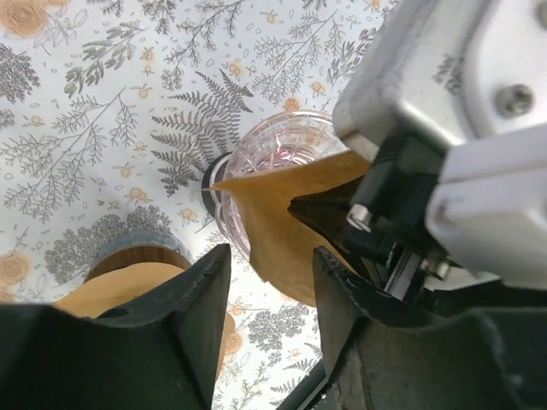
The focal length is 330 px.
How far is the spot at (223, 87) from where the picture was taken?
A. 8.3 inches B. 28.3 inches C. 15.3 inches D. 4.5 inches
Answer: C
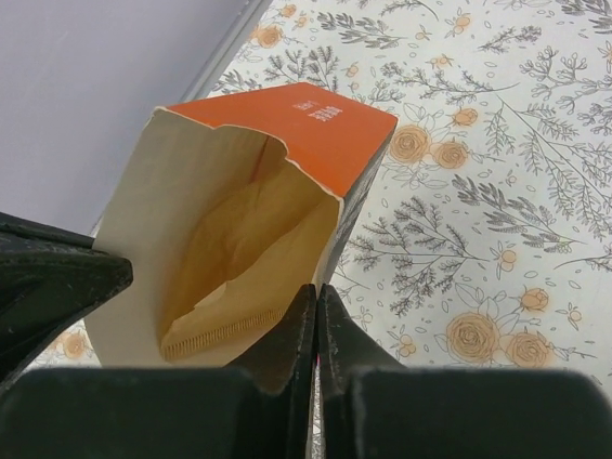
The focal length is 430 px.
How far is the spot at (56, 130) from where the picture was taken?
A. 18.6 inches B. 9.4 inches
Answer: A
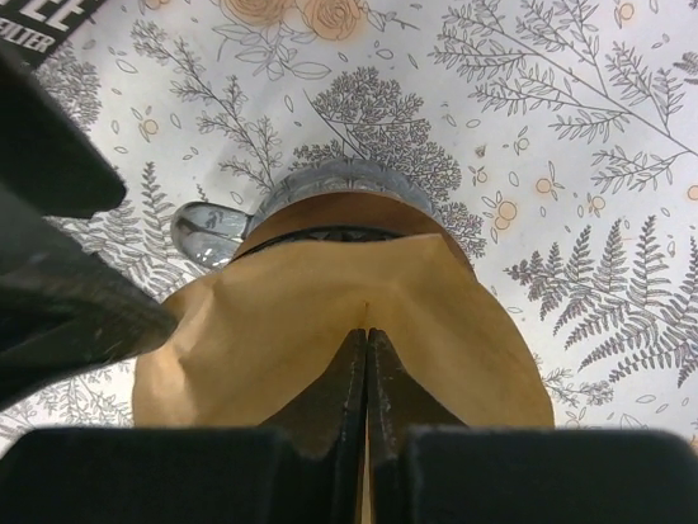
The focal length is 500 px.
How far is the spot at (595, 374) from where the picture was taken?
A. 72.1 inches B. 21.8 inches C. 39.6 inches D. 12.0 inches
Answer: D
